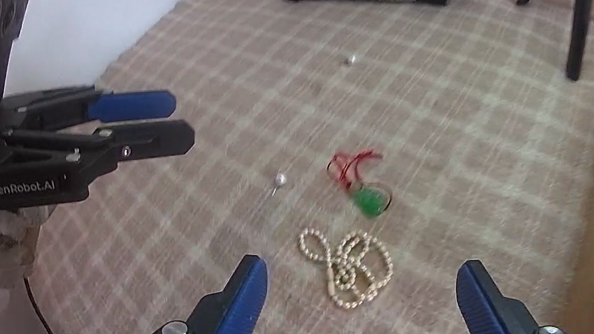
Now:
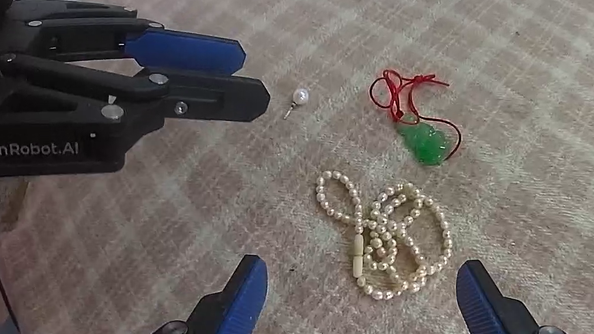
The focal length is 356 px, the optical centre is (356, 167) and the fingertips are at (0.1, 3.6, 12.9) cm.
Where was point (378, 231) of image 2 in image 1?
[342, 264]
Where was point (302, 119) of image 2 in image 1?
[284, 195]
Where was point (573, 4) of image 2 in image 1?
[485, 64]
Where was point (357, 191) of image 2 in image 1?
[326, 240]
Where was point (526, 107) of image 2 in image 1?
[442, 161]
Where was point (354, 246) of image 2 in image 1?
[327, 275]
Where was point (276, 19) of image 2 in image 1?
[256, 118]
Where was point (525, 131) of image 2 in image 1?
[441, 180]
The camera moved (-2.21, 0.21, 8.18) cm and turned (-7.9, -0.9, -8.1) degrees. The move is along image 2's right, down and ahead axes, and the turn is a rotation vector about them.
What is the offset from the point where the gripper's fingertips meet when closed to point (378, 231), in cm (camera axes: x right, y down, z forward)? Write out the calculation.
Same point in image 1: (342, 264)
Lens distortion: small
Without the rotation = (342, 264) rotated by (7.9, 0.9, 8.1) degrees = (338, 211)
Shift in x = 338 - 378 = -40 px
Pixels from centre = 338 - 356 = -18 px
Depth = (focal length × move right - pixels from centre × move ahead) / shift = (356 × (-2.21) - (-18) × 8.18) / (-40) = (-786.76 - (-147.24)) / (-40) = -639.52 / (-40) = 16.0 cm
Right of the camera = (x - centre x) × depth / focal length = (378 - 356) × 16.0 / 356 = 1.0 cm
Down from the camera = (y - centre y) × depth / focal length = (231 - 167) × 16.0 / 356 = 2.9 cm
Offset = (right, down, depth) - fingertips = (1.0, 2.9, 16.0) - (0.1, 3.6, 12.9) = (0.9, -0.7, 3.1) cm
If I closed now, would that point be between the fingertips? no
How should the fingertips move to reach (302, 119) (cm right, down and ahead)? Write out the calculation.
Same point in image 1: (284, 195)
Lens distortion: small
Without the rotation = (284, 195) rotated by (7.9, 0.9, 8.1) degrees = (290, 136)
Shift in y = 136 - 119 = 17 px
Pixels from centre = 136 - 167 = -31 px
Depth = (focal length × move down - pixels from centre × move ahead) / shift = (356 × 0.21 - (-31) × 8.18) / 17 = (74.76 - (-253.58)) / 17 = 328.34 / 17 = 19.3 cm
Right of the camera = (x - centre x) × depth / focal length = (302 - 356) × 19.3 / 356 = -2.9 cm
Down from the camera = (y - centre y) × depth / focal length = (119 - 167) × 19.3 / 356 = -2.6 cm
Offset = (right, down, depth) - fingertips = (-2.9, -2.6, 19.3) - (0.1, 3.6, 12.9) = (-3.0, -6.2, 6.4) cm
If I closed now, would that point be between the fingertips? no
